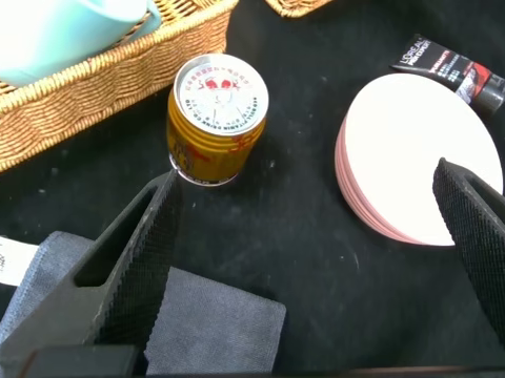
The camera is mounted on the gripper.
* **camera-to-can at <218, 99> distance (centimeters):** 21.1
* **the can at <218, 99> measured width (centimeters):** 6.1
* **camera-to-black tube at <428, 61> distance (centimeters):** 38.3
